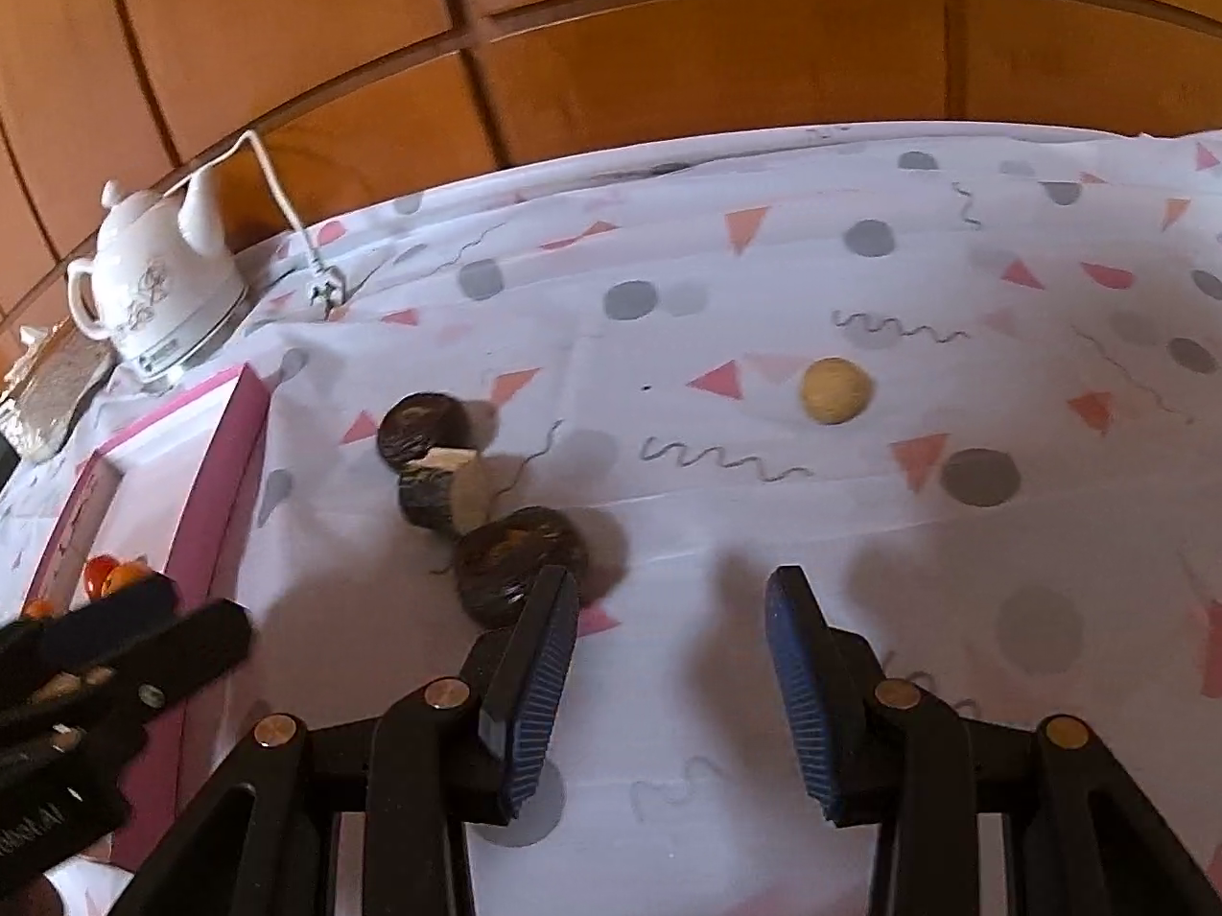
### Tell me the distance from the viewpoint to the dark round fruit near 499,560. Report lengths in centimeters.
17.8 cm

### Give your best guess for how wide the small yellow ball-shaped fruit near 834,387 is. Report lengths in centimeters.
2.8 cm

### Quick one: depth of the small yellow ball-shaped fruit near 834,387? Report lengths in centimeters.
22.4 cm

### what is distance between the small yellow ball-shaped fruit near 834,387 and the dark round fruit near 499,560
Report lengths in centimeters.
13.9 cm

